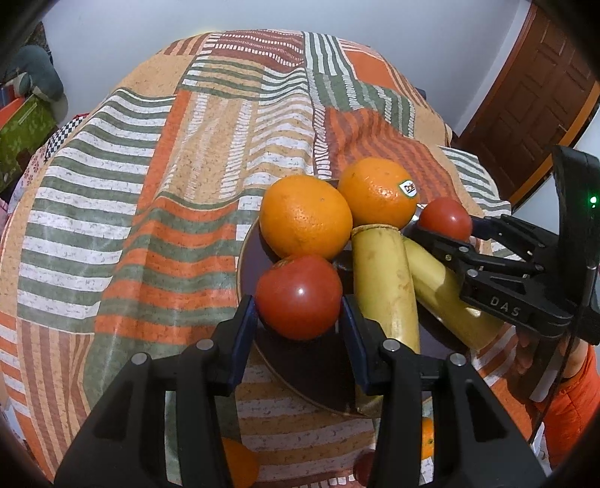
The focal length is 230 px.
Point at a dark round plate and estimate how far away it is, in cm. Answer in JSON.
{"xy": [315, 368], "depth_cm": 11.9}
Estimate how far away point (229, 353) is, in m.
0.07
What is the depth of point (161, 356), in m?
0.11
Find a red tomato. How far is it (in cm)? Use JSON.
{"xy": [299, 294], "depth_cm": 9.8}
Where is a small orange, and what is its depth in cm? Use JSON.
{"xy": [305, 216], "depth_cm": 13.3}
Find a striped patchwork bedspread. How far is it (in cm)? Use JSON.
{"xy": [122, 243], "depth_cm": 15.1}
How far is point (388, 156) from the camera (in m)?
0.25
